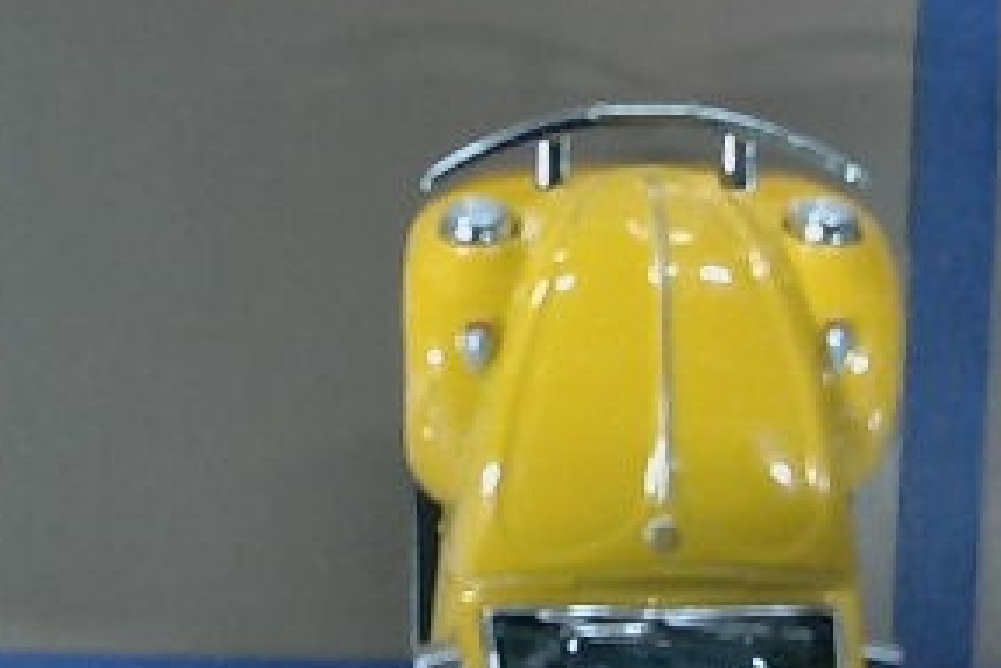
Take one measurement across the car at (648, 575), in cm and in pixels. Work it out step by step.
True size ≈ 3.7 cm
Opposite edges: (435, 575), (855, 575)
Apparent size = 855 - 435 = 420 px
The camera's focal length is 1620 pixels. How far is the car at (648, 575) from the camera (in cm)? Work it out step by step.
Depth = focal length * true size / apparent size = 1620 * 3.7 / 420 = 14.3 cm
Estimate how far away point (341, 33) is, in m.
0.191
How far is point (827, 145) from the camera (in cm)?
19.3
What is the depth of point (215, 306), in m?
0.190
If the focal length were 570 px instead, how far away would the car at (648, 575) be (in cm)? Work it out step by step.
Depth = focal length * true size / apparent size = 570 * 3.7 / 420 = 5.0 cm
